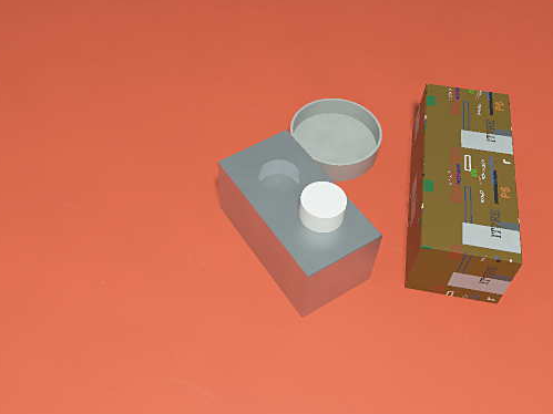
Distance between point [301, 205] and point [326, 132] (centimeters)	14
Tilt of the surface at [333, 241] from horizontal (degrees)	0
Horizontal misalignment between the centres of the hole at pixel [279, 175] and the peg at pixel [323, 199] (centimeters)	4
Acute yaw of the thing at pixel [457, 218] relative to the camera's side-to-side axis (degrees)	80
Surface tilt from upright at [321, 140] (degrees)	90
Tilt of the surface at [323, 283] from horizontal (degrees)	90
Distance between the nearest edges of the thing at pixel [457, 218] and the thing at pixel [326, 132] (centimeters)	3
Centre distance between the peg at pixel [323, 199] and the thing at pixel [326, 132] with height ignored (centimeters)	11
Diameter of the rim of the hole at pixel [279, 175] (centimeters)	3
